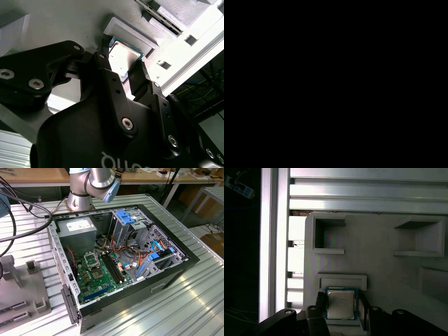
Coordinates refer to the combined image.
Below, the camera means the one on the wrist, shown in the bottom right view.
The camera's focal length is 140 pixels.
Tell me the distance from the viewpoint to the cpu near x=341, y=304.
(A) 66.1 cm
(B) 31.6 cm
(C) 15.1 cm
(C)

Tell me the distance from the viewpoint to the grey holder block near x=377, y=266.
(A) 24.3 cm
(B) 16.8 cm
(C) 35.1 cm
(B)

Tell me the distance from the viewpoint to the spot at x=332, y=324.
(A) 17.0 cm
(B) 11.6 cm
(A)

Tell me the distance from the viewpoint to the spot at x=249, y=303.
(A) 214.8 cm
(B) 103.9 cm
(B)

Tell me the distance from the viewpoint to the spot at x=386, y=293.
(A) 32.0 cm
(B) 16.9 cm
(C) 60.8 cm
(B)

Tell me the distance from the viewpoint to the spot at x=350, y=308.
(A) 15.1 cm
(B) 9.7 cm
(A)

